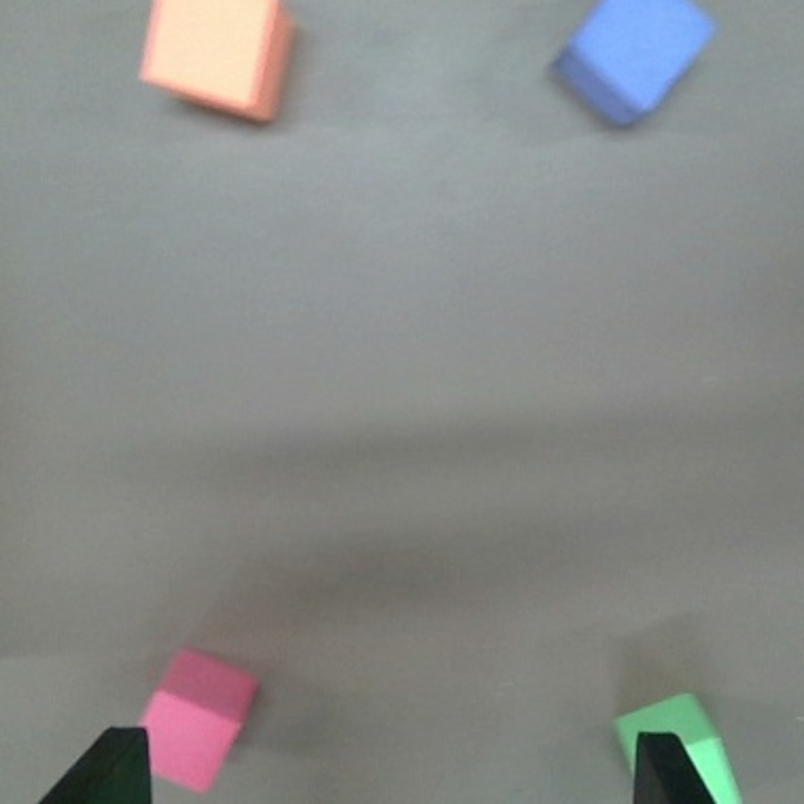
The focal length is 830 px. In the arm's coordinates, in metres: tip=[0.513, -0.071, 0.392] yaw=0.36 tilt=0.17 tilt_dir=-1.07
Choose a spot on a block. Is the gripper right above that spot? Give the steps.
Block: pixel (221, 32)
Going straight down, the gripper lands at: (417, 380)
Gap right in the image ~ -0.099 m
Gap up in the image ~ 0.206 m
Image right, in the arm's axes = (cos(yaw), sin(yaw)) = (cos(0.36), sin(0.36)) = (0.936, 0.352)
Image up, in the arm's axes = (-sin(yaw), cos(yaw)) = (-0.352, 0.936)
Move = gap right * image right + gap up * image up = -0.099 * (0.936, 0.352) + 0.206 * (-0.352, 0.936) = (-0.165, 0.158) m
Target = tip + move = (0.513, -0.071) + (-0.165, 0.158) = (0.348, 0.087) m
Distance to move = sqrt((-0.165)**2 + 0.158**2) = 0.228 m
Lined up (within 0.02 m)? 0.228 >= 0.02, so no
